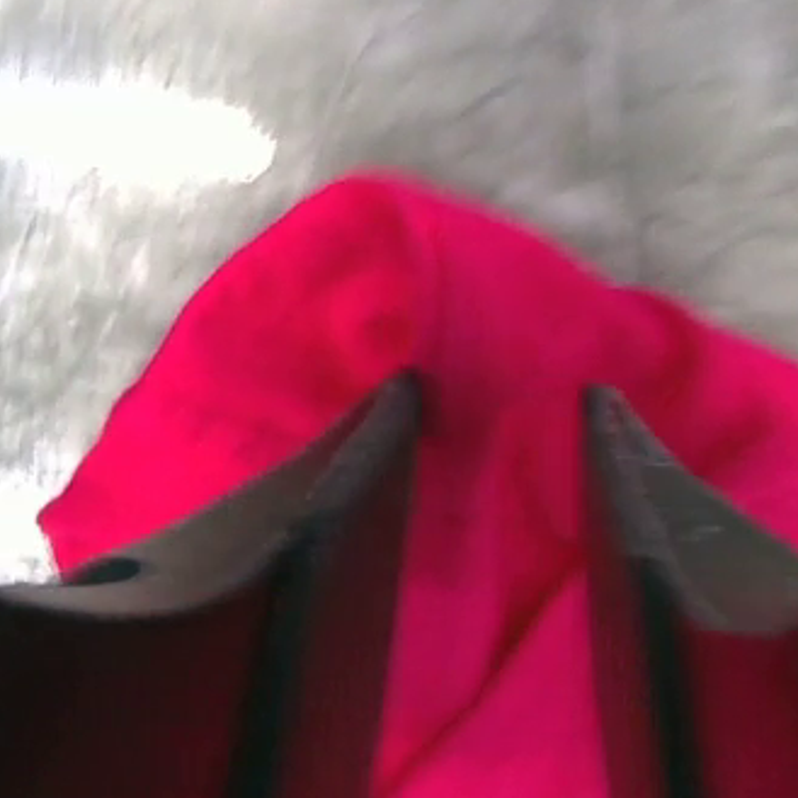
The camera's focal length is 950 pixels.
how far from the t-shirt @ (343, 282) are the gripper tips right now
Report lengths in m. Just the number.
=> 0.031
